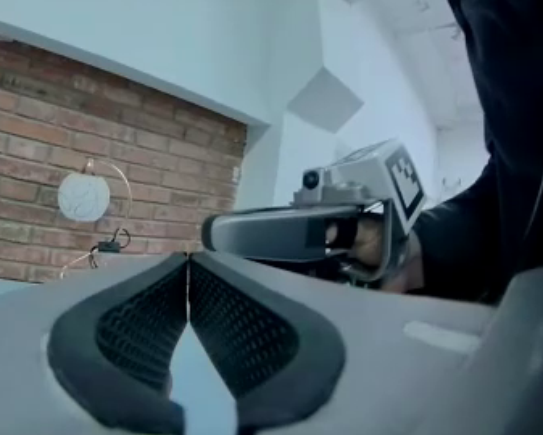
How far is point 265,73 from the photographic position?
0.845m

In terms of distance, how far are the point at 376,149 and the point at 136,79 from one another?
2.192 ft

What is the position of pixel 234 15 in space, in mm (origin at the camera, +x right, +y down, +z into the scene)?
(-89, -722, 677)

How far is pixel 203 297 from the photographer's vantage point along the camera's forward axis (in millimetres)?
106

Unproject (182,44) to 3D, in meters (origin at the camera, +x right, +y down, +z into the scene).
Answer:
(-0.240, -0.508, 0.558)

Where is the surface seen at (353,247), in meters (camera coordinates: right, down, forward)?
(0.058, 0.022, 0.183)

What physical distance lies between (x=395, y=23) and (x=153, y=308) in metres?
3.239

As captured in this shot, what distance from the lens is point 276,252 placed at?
0.482 feet

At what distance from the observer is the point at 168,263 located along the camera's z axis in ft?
0.327

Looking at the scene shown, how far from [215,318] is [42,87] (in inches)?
29.17

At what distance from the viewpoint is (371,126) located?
1857 millimetres

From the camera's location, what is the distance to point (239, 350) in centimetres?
9.4

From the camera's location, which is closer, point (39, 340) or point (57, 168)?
point (39, 340)

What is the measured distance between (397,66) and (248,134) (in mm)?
2445

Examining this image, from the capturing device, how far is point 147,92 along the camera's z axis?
63.4 centimetres

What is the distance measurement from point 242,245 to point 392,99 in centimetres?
273.1

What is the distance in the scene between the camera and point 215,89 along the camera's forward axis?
0.684 meters

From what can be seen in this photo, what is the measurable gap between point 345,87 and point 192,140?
652mm

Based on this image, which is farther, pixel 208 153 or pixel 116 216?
pixel 208 153

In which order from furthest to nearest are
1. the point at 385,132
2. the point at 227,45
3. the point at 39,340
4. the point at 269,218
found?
the point at 385,132, the point at 227,45, the point at 269,218, the point at 39,340

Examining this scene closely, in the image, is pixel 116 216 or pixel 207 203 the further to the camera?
pixel 207 203

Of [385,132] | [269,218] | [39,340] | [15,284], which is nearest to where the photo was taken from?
[39,340]

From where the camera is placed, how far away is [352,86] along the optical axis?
0.936 m
